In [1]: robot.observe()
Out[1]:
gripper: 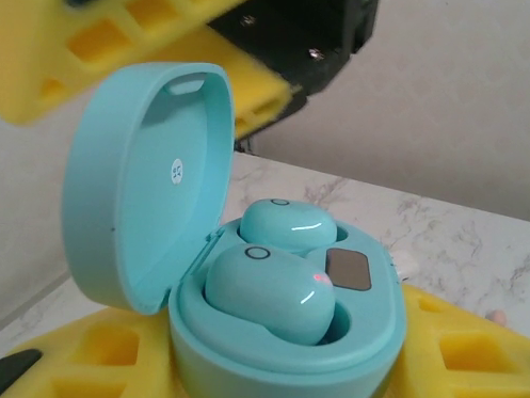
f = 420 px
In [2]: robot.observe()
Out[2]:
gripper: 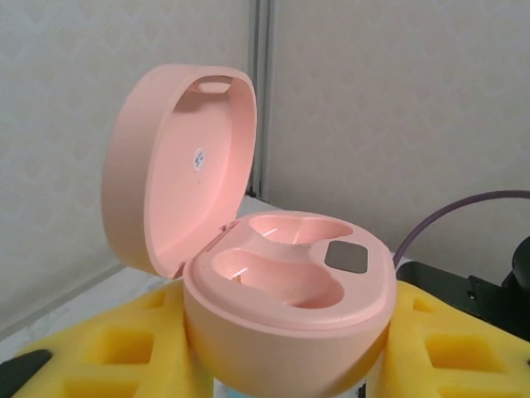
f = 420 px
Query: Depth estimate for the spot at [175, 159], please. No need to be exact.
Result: 3in
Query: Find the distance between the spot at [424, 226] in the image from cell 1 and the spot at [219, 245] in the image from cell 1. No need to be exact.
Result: 22in
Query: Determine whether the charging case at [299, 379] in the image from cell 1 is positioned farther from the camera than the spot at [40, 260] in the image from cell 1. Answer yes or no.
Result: no
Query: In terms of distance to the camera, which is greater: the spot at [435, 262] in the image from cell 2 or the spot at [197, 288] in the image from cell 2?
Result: the spot at [435, 262] in the image from cell 2
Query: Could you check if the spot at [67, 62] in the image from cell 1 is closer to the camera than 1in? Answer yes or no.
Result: no
